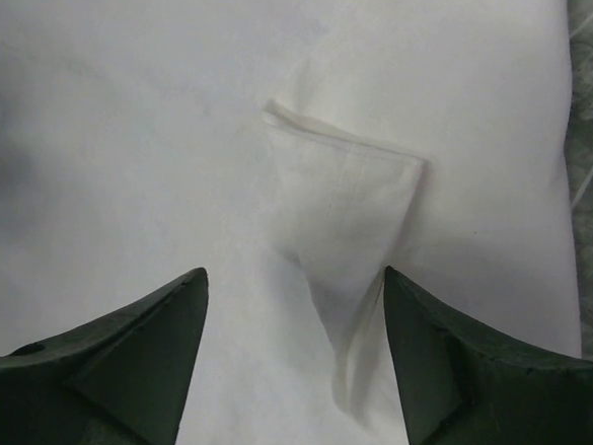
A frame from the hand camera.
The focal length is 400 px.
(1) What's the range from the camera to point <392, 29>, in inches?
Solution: 5.2 in
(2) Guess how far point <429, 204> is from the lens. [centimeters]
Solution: 14.4 cm
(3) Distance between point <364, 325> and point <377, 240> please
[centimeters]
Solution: 4.0 cm
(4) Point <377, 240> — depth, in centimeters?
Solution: 15.7 cm
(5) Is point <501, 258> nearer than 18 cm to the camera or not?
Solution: yes
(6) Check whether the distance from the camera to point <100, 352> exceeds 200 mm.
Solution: no
